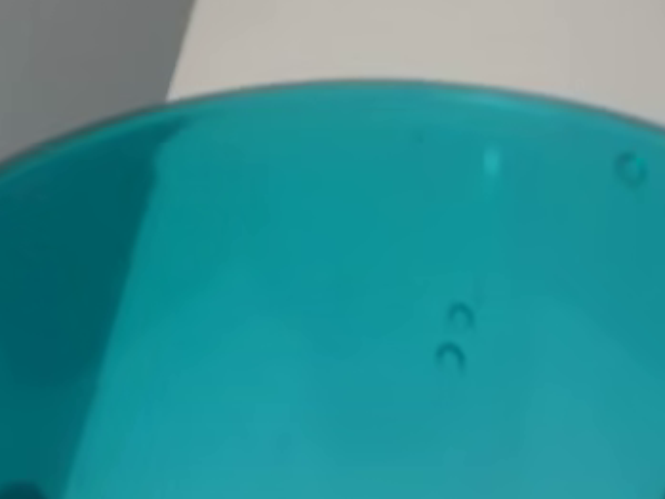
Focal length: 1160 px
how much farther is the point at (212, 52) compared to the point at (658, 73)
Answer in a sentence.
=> From the camera, the point at (212, 52) is more distant than the point at (658, 73) by 94 mm.
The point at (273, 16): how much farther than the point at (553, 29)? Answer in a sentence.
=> The depth gap between the point at (553, 29) and the farther point at (273, 16) is 62 mm.
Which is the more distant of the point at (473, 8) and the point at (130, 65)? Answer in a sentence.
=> Of the point at (473, 8) and the point at (130, 65), the one farther from the camera is the point at (130, 65).
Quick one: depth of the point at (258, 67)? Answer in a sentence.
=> From where the picture was taken, the point at (258, 67) is about 377 mm away.
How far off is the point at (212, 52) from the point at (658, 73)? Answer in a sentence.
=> As the crow flies, the point at (658, 73) to the point at (212, 52) is 157 mm.
